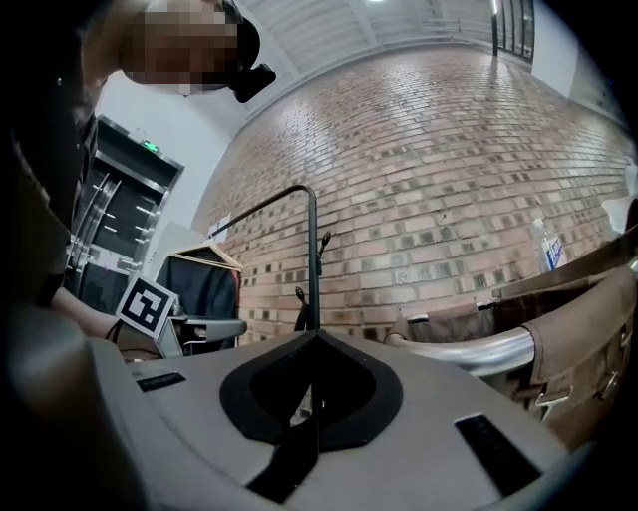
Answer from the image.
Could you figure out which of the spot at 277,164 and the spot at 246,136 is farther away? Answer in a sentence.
Checking the spot at 277,164 against the spot at 246,136, the farther from the camera turns out to be the spot at 246,136.
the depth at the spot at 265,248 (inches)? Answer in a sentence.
From the viewpoint of this photo, the spot at 265,248 is 33.8 in away.
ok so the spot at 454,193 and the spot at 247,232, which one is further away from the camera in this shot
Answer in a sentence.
As for the spot at 454,193 and the spot at 247,232, the farther away is the spot at 247,232.
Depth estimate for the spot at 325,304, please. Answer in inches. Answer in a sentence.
The z-distance from the camera to the spot at 325,304 is 22.7 in.
